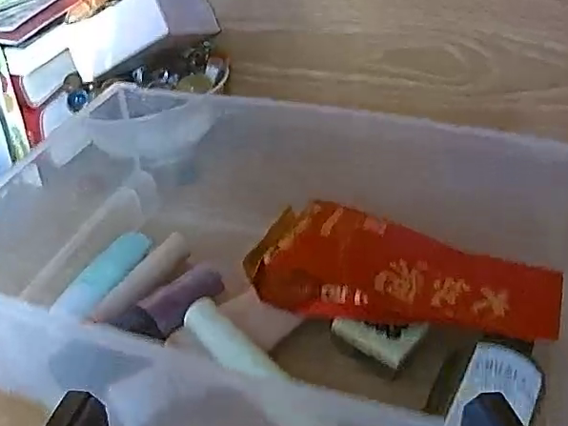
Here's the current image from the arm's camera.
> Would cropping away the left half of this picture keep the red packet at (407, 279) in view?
yes
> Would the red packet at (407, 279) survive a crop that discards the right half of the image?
no
